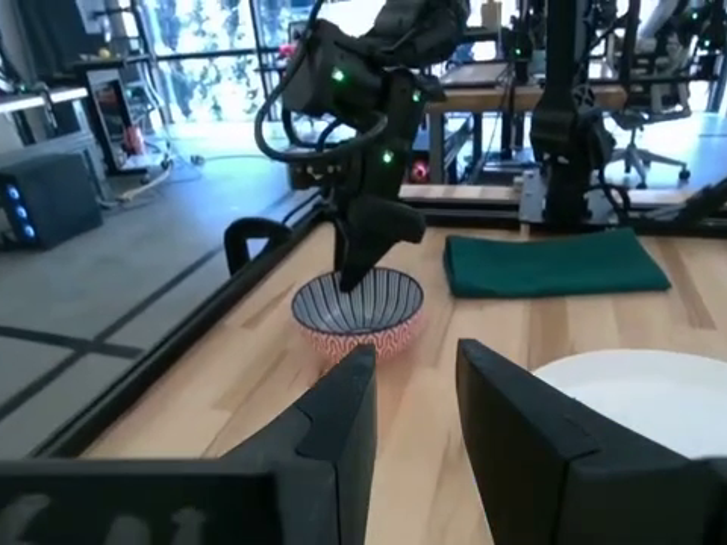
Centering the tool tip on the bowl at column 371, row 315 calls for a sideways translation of 8 mm to the left.
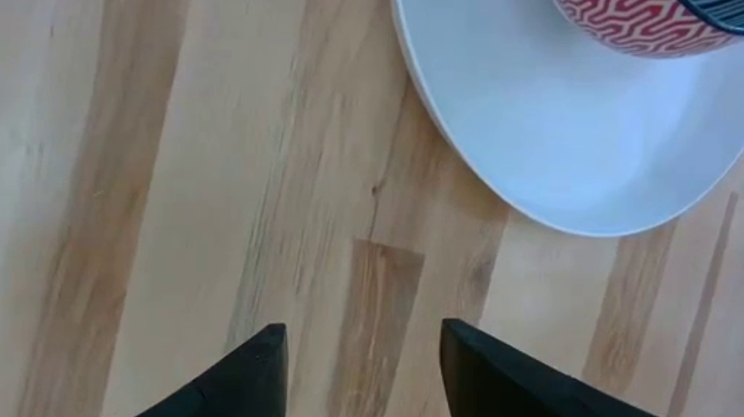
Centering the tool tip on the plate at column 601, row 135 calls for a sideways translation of 146 mm to the right.
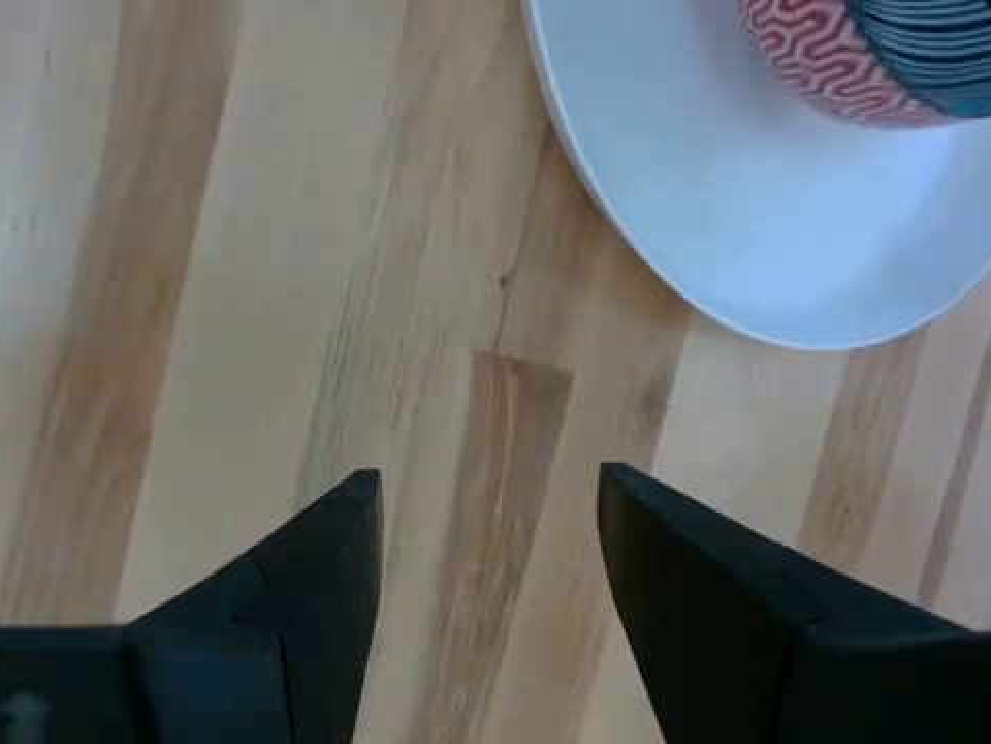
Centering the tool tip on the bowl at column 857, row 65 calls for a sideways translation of 108 mm to the right.
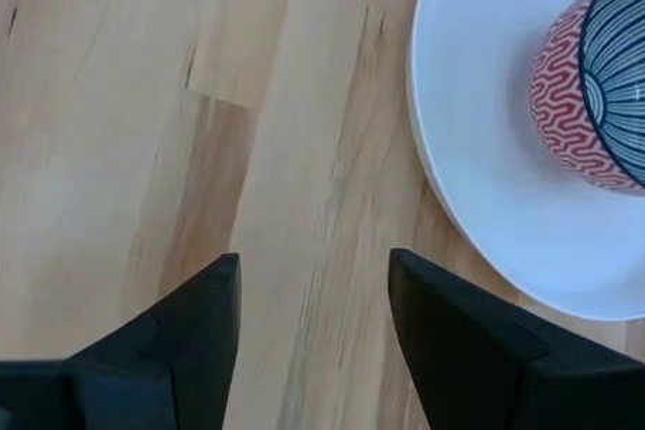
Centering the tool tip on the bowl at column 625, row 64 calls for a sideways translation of 204 mm to the right.
